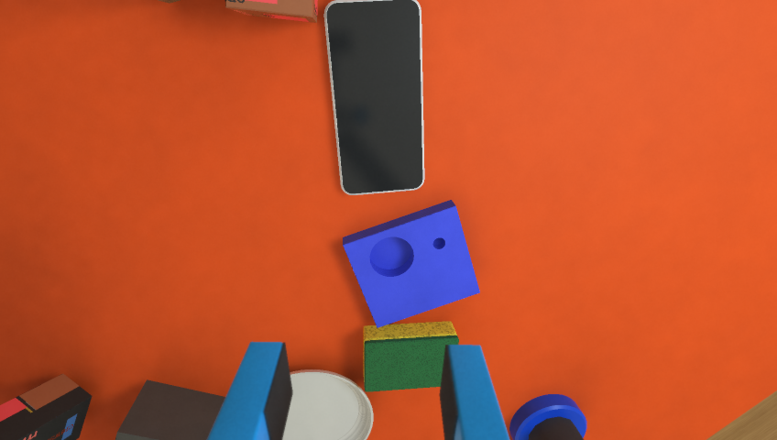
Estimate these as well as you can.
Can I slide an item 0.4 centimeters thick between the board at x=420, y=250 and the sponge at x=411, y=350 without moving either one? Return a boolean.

true

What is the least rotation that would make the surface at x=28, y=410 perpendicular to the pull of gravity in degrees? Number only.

90

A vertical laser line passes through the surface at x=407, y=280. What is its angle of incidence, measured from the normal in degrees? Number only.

0

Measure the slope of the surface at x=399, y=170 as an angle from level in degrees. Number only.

0

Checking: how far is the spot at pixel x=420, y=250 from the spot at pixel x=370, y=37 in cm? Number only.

18.8

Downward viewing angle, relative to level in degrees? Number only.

67

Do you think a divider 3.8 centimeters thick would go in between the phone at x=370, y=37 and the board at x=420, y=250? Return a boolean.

false

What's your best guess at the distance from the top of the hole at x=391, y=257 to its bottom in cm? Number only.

1.5

